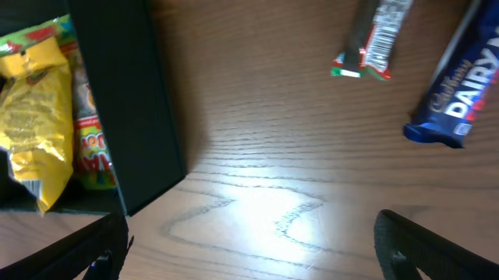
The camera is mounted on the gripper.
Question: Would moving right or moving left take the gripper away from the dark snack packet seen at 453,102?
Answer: left

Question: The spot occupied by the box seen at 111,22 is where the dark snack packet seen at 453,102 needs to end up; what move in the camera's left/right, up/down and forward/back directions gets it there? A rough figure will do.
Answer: 23 centimeters left, 7 centimeters up, 3 centimeters forward

